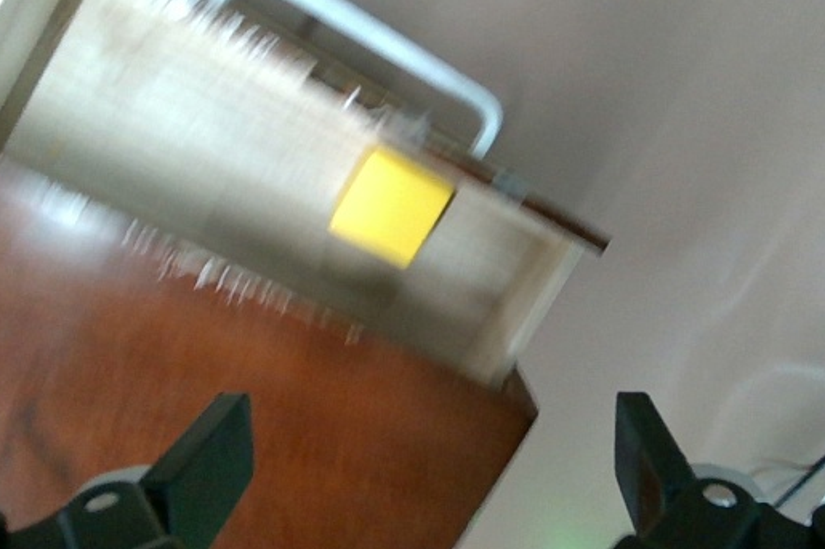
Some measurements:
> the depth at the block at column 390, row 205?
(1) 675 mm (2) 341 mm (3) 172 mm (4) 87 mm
2
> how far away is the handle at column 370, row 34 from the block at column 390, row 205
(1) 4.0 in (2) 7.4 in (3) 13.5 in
2
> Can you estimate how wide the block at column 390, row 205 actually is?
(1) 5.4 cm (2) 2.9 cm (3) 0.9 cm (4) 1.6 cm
1
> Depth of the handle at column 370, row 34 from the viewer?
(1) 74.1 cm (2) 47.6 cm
2
